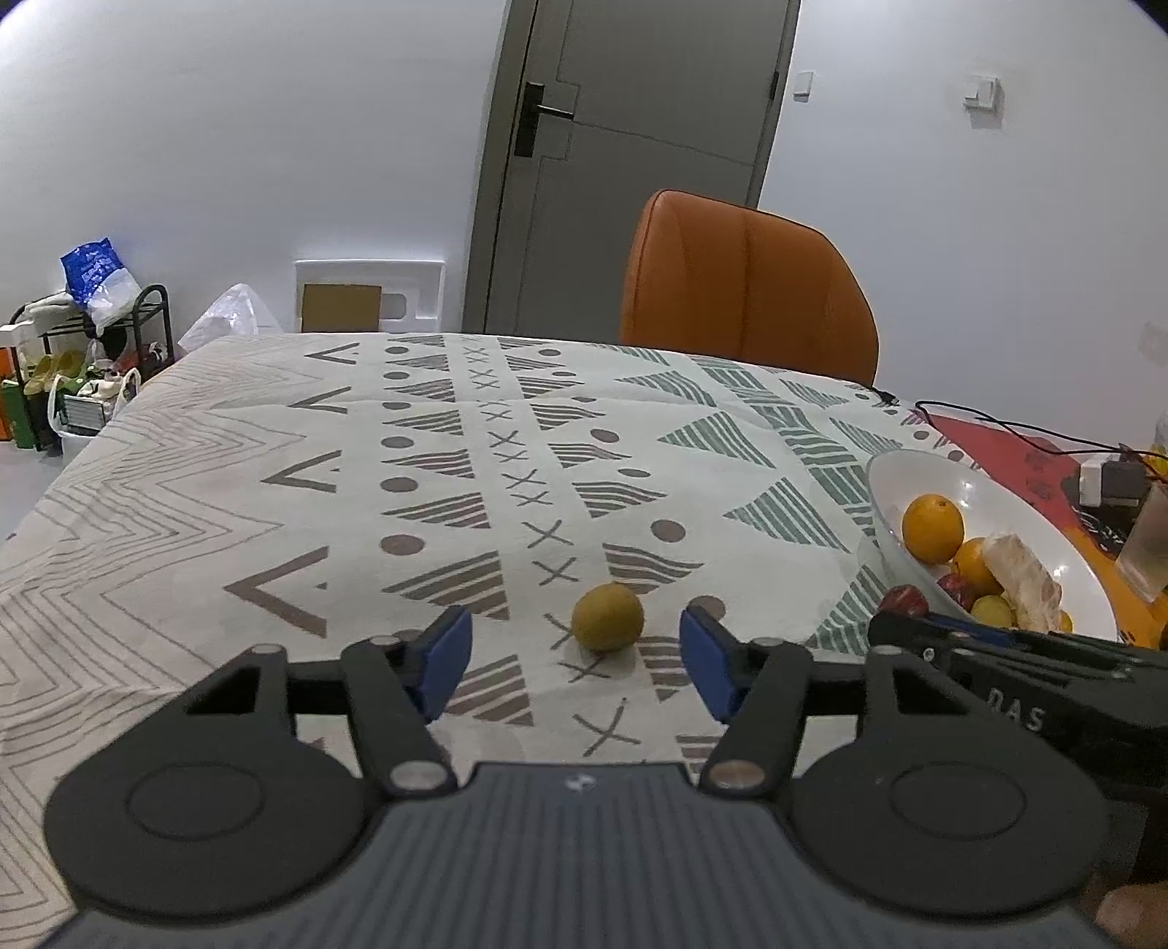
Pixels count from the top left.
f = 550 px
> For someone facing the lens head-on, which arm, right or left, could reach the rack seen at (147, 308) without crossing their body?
Right
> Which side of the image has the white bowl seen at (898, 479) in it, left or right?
Right
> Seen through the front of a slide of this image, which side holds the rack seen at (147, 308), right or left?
Left
